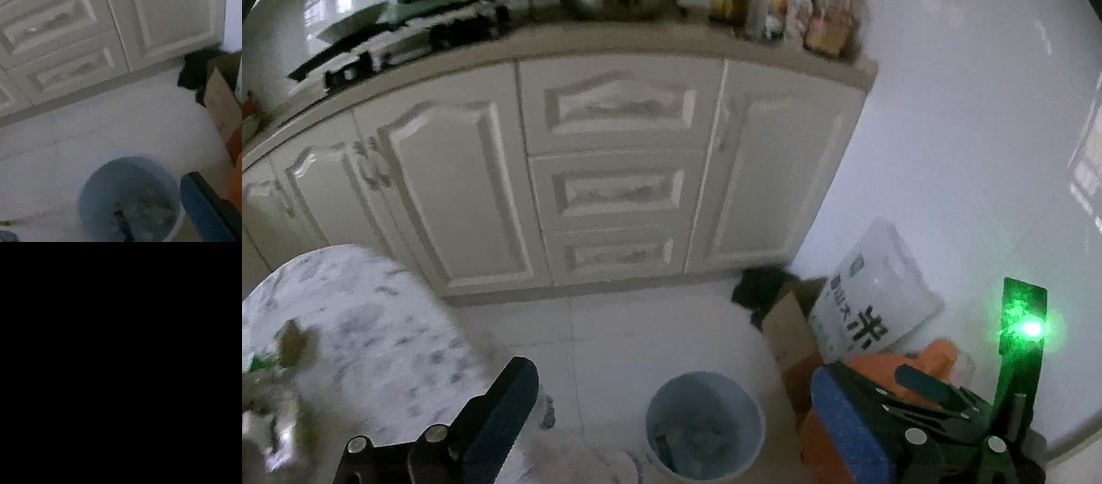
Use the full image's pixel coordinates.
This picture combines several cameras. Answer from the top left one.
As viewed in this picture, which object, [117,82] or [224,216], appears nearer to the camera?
[224,216]

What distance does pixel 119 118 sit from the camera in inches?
34.53

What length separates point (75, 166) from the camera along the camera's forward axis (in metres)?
0.817

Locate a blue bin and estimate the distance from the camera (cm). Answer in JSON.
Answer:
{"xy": [132, 214], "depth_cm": 65.3}

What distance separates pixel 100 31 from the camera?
2.240 feet

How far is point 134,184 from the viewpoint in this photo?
0.650 m

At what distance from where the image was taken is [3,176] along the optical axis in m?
0.847

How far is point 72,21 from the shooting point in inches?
24.84

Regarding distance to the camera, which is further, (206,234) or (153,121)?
(153,121)

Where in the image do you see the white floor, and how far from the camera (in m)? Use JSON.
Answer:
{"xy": [42, 136], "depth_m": 0.906}

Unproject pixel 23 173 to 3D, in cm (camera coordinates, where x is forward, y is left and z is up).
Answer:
(84.0, 35.3, -19.8)

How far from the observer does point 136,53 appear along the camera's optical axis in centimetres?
79.5

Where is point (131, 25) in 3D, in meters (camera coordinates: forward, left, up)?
(0.695, -0.039, 0.282)

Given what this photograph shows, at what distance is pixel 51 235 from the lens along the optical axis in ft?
2.324

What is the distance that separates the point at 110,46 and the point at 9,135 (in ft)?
1.826

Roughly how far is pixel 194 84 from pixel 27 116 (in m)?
0.665

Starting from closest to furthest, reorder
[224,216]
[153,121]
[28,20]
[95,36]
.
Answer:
[224,216]
[28,20]
[95,36]
[153,121]

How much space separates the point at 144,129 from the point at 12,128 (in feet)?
1.780

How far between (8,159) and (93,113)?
1.249 ft
